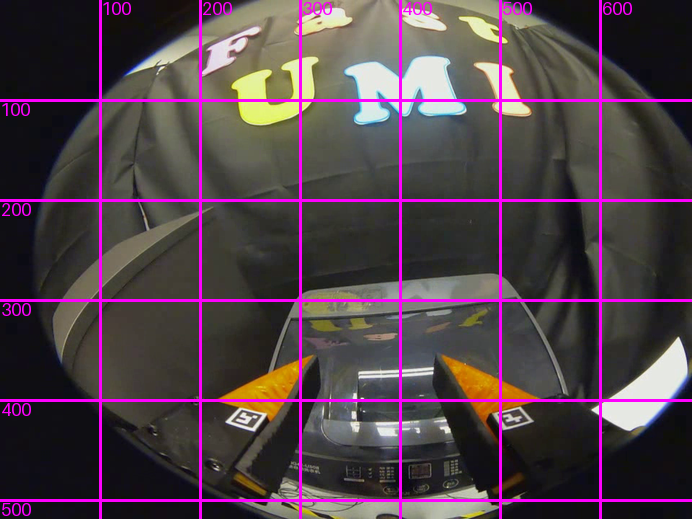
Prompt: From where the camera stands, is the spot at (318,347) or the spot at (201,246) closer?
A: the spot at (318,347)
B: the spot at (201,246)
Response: B: the spot at (201,246)

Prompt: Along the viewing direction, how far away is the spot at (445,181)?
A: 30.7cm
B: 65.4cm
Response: B: 65.4cm

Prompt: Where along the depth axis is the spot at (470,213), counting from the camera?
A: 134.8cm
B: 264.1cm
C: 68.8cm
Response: C: 68.8cm

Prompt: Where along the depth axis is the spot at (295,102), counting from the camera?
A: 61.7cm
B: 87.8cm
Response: A: 61.7cm

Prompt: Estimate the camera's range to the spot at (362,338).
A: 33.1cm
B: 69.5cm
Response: A: 33.1cm

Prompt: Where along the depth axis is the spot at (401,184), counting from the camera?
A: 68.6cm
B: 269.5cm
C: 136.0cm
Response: A: 68.6cm

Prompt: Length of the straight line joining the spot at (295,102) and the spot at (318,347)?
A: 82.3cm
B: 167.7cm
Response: A: 82.3cm

